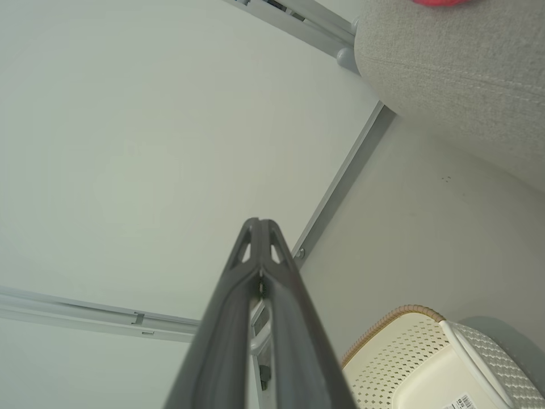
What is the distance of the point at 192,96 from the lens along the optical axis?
2.042 feet

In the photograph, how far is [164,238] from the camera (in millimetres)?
812

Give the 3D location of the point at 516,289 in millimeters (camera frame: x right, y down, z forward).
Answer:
(351, 123, 413)

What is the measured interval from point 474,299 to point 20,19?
37.98 inches

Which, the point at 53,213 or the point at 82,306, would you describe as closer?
the point at 53,213

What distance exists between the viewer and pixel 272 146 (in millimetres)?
716

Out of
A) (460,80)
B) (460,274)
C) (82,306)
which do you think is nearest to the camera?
(460,80)

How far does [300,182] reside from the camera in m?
0.78

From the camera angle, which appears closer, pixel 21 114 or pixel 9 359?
pixel 21 114

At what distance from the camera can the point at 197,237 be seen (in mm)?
828

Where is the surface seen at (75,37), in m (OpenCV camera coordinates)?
(-0.398, -0.341, 0.519)

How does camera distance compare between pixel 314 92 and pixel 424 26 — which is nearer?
pixel 424 26

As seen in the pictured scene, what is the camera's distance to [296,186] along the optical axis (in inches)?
31.00

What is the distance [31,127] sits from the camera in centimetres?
58.6

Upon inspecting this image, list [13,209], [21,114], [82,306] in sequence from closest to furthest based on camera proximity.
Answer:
1. [21,114]
2. [13,209]
3. [82,306]

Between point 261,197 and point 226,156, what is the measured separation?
15.9cm

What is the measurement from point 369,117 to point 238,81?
33.8 centimetres

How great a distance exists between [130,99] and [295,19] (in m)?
0.40

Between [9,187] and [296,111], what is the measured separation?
0.75m

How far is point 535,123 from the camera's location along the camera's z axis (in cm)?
18.1

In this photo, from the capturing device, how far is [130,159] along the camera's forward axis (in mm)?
672

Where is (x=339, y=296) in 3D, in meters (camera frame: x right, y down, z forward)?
(0.180, 0.248, 0.760)

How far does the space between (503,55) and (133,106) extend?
0.65 metres
